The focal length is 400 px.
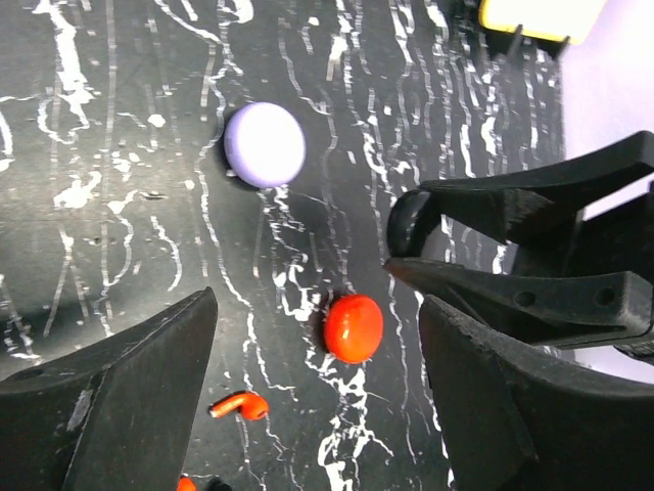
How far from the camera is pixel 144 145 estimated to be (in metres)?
0.202

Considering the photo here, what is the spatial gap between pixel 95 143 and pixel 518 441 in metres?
0.201

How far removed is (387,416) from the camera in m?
0.338

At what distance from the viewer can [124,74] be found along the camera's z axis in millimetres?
194

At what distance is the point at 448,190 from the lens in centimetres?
24.3

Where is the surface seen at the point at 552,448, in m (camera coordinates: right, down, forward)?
(0.037, 0.032, 0.062)

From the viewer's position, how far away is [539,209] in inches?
8.98

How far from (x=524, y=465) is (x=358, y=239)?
0.241m

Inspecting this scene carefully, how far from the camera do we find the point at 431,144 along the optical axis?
1.206ft

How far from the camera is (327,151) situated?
284 millimetres

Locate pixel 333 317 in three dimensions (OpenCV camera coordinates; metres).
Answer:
(0.010, 0.048, 0.277)

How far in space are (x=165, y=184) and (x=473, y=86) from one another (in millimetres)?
346

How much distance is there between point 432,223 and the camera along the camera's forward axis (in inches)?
9.66

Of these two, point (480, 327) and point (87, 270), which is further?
point (87, 270)

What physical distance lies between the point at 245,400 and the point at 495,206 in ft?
0.620

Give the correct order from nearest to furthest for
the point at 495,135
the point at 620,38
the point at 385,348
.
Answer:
the point at 385,348 < the point at 495,135 < the point at 620,38

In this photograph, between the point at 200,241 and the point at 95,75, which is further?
the point at 200,241
